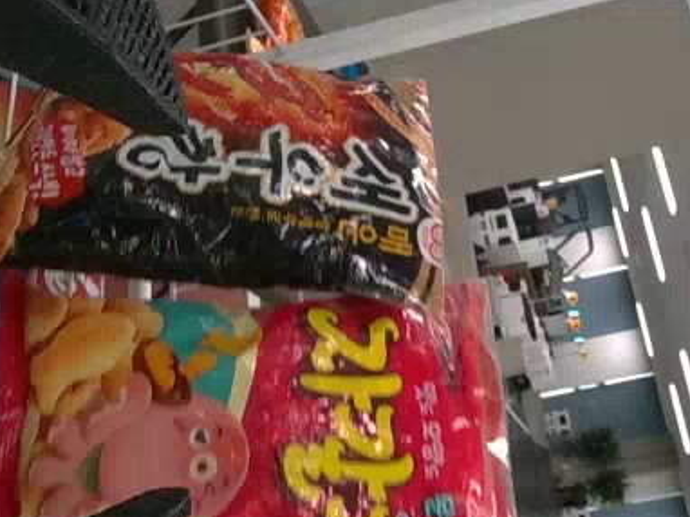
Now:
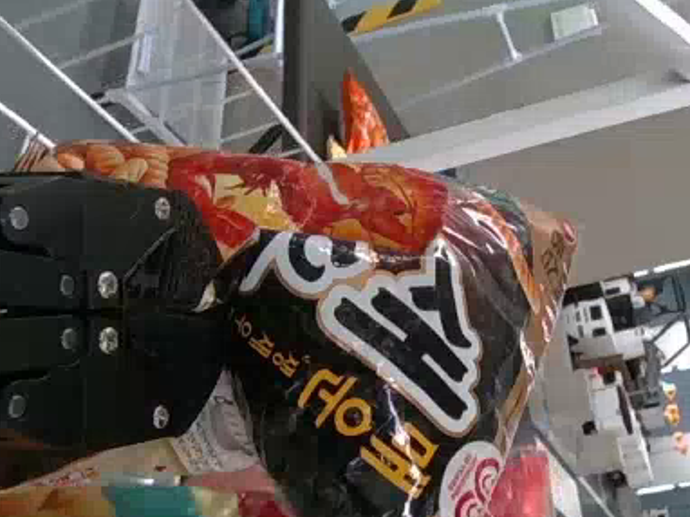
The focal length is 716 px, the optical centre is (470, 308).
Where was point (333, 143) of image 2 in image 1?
[251, 37]
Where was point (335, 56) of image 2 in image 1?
out of view
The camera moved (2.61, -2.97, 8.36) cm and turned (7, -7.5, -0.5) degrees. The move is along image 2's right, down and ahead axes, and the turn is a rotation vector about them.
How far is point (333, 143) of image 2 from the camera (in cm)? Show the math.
In image 1: (251, 37)
Lens distortion: small
With the camera's turn undone = (251, 37) rotated by (-7, 7.5, 0.5) degrees = (358, 138)
Disparity in x = 358 - 333 = 25 px
Pixels from centre = 358 - 470 = -112 px
Depth = (focal length * move right - pixels from centre * move ahead) / disparity = (716 * 2.61 - (-112) * 8.36) / 25 = (1868.76 - (-936.32)) / 25 = 2805.08 / 25 = 112.2 cm
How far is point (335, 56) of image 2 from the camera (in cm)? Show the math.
In image 1: out of view, so can't triangulate
Depth by eye: about 124.0 cm
